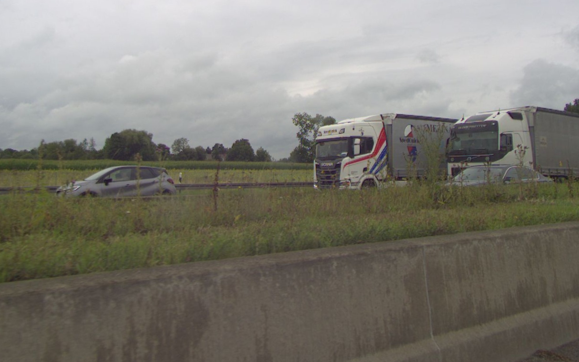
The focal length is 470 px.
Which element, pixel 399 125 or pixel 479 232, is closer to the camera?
pixel 479 232

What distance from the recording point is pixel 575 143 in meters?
24.8

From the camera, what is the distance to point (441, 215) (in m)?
4.99

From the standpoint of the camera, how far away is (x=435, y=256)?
3469 millimetres

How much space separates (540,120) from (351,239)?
22686 millimetres

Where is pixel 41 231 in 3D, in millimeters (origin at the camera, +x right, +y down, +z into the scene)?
(-1966, 391, 3529)

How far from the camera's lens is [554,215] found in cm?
506

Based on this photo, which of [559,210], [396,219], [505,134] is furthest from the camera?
[505,134]

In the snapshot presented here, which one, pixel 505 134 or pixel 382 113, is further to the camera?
pixel 382 113

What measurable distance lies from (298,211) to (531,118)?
20.6 meters

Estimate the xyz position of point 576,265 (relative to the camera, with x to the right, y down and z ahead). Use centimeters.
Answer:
(259, 73, 466)

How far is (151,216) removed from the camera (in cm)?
427

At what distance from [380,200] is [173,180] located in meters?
11.4

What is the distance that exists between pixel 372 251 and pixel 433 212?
223cm

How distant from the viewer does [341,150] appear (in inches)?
875

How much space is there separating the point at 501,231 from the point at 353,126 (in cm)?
1827

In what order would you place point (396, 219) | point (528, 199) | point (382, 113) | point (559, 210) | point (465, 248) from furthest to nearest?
point (382, 113) → point (528, 199) → point (559, 210) → point (396, 219) → point (465, 248)

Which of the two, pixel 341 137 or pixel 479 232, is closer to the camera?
pixel 479 232

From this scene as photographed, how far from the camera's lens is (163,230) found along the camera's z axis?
3829 millimetres

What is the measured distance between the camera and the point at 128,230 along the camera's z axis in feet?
12.4

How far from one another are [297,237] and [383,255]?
0.56 m

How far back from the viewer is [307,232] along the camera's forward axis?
318cm

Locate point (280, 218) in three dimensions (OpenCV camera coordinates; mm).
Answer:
(-93, 338, 4478)
